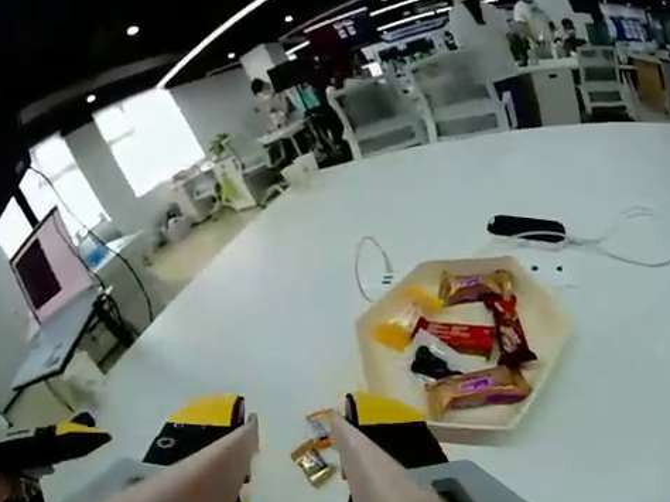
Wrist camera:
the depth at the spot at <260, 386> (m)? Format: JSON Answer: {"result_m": 0.32}
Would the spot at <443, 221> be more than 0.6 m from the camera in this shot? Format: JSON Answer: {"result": false}
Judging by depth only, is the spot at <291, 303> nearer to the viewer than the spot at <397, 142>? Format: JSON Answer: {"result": true}
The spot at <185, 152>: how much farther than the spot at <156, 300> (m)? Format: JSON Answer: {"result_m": 2.63}
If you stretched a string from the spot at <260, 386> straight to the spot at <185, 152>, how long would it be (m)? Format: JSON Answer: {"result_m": 5.57}
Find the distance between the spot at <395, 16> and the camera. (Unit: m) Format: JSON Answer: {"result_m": 4.98}
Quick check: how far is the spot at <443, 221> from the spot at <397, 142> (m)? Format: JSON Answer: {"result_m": 1.54}
